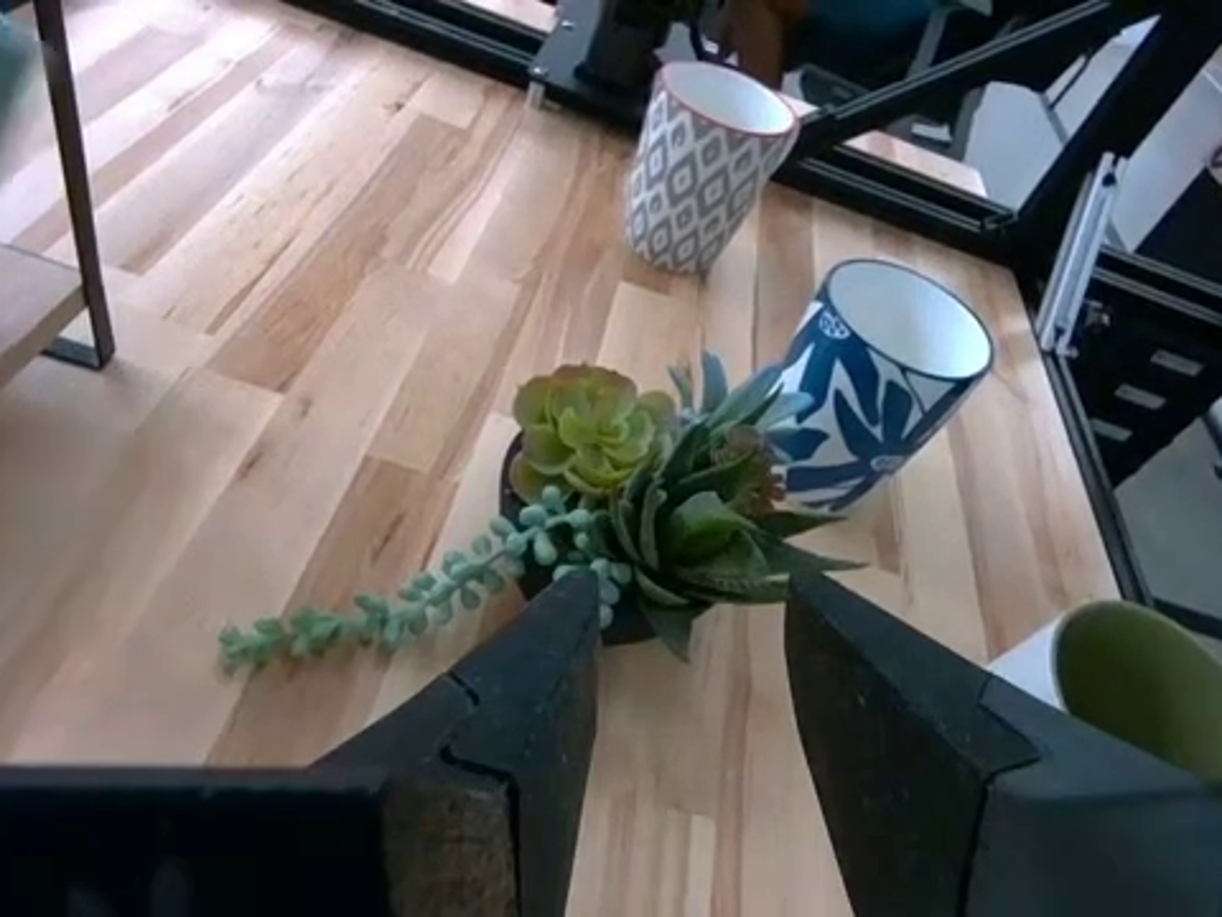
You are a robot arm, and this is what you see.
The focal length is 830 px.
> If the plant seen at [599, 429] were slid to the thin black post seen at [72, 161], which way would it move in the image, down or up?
Up
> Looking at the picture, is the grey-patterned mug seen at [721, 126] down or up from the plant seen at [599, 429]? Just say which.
Up
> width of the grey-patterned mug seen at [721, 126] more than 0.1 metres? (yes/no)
No
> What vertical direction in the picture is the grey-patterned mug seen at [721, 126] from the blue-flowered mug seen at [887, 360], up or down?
Up
